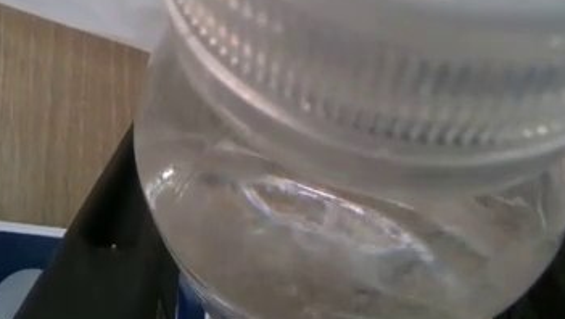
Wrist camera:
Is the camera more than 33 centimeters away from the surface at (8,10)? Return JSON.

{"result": false}

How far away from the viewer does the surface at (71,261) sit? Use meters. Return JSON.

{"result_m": 0.079}

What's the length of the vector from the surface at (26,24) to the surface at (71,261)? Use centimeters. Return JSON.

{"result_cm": 19.5}

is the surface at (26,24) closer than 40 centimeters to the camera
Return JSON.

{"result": true}

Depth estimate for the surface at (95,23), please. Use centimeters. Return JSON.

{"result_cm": 24.6}

